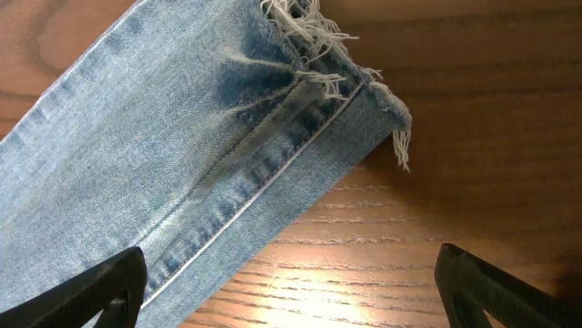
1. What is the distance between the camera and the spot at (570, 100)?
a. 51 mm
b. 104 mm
b
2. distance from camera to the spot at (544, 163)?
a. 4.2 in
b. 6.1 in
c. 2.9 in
a
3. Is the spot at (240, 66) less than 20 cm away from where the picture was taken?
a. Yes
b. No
a
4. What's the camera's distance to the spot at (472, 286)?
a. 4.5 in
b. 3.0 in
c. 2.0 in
b
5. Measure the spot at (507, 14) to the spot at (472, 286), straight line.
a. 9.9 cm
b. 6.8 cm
a
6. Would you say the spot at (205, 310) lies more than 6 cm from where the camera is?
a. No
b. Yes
b
